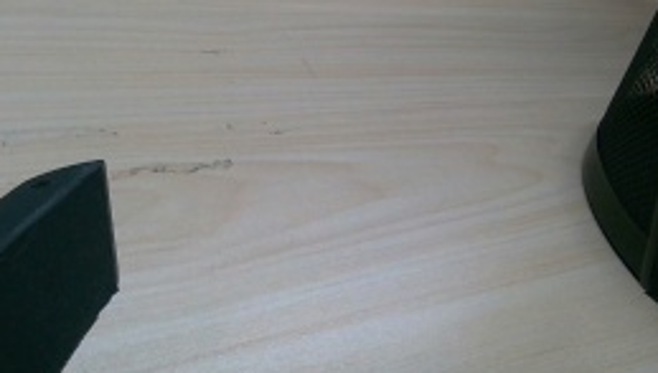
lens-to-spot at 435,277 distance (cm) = 18.9
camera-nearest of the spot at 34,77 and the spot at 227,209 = spot at 227,209
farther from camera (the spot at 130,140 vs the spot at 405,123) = spot at 405,123
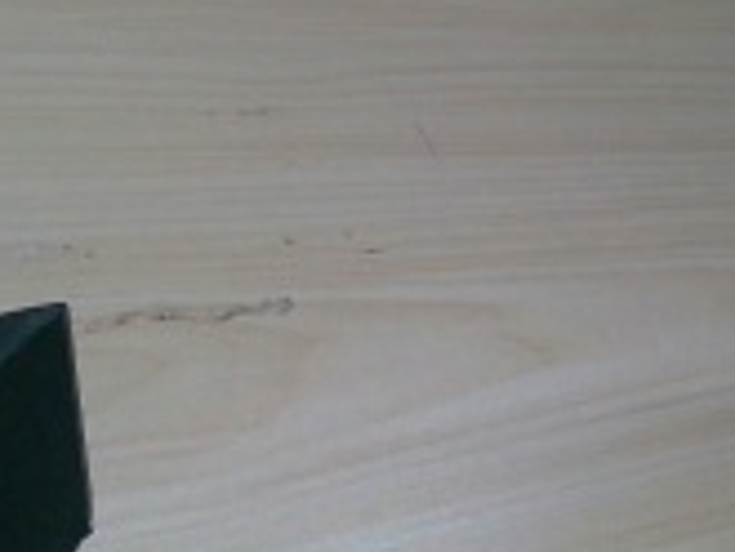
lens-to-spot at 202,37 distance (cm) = 30.6
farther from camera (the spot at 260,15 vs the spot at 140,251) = spot at 260,15
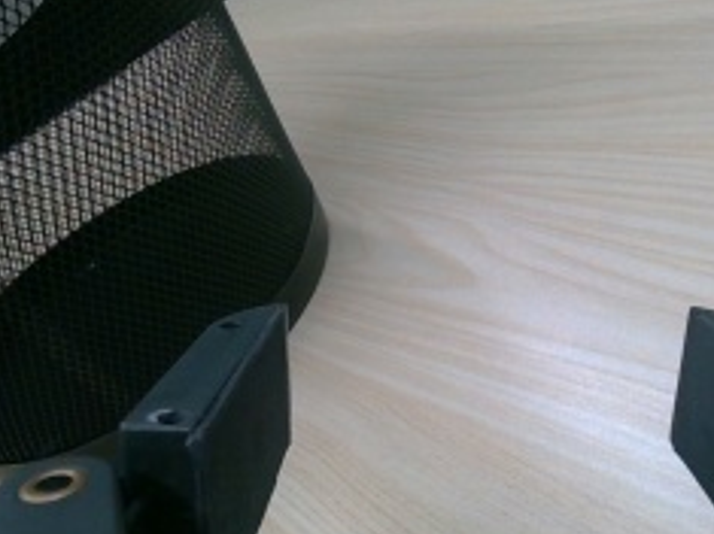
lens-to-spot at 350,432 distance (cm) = 20.6
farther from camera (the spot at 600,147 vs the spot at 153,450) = spot at 600,147
